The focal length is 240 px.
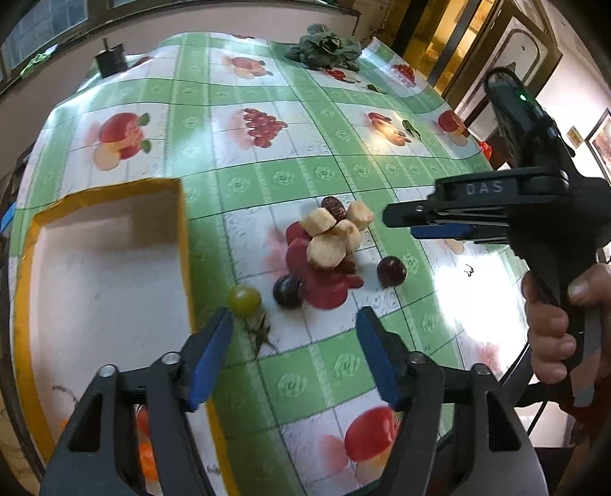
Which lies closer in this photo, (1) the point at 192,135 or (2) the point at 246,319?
(2) the point at 246,319

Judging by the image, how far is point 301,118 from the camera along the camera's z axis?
1.001ft

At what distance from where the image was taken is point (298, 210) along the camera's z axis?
23.4cm

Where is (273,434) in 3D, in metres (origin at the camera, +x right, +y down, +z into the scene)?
(-0.023, 0.145, 0.142)

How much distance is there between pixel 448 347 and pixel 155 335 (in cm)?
28.1

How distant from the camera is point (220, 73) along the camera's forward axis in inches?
12.15

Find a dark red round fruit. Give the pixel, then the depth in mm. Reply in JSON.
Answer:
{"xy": [391, 271], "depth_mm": 204}

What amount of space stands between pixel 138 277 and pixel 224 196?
114 mm

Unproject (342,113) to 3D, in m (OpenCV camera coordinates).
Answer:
(0.061, -0.217, 0.337)

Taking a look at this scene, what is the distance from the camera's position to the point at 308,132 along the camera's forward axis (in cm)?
29.2

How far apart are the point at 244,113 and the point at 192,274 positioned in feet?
0.769

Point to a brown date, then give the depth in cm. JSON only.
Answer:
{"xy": [334, 207], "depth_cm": 22.6}

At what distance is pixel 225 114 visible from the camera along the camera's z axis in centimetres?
27.9

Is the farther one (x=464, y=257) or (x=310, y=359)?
(x=464, y=257)

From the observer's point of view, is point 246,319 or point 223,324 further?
point 246,319

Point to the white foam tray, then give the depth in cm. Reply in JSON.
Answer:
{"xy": [182, 243], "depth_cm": 15.2}

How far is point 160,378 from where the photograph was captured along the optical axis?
0.058m

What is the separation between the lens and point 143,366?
0.137m

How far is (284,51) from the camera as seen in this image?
423 millimetres

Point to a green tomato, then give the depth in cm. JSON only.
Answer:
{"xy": [244, 300], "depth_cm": 16.8}

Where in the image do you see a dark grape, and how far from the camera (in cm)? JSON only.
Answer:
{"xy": [288, 292], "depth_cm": 17.6}

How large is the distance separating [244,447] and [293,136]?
33.7 centimetres
